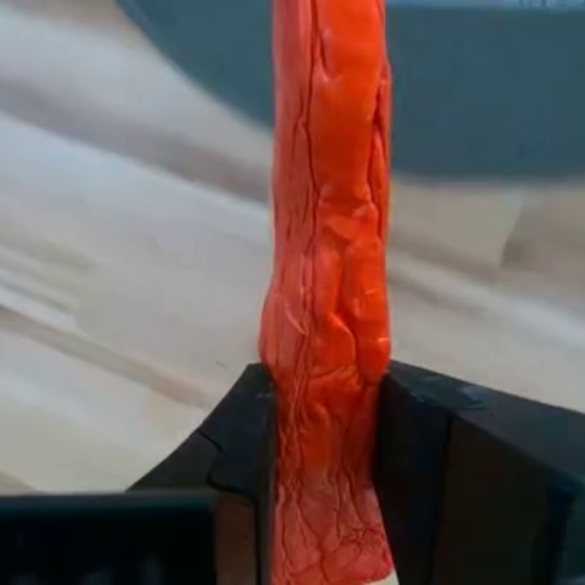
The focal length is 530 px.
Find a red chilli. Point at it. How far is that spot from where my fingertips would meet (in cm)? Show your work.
Where the fingertips would meet: pixel (314, 383), depth ≈ 10.9 cm
Red chilli: pixel (329, 244), depth ≈ 8.8 cm
Forward = object depth - fingertip depth = 8.8 - 10.9 = -2.1 cm
Right of the fingertips ≈ 0.0 cm
Down from the fingertips ≈ -2.7 cm
Distance = √(forward² + right² + down²) = √((-2.1)² + 0.0² + (-2.7)²) = 3.4 cm
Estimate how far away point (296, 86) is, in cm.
8.8
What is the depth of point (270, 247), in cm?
22.3
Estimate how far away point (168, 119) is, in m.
0.221
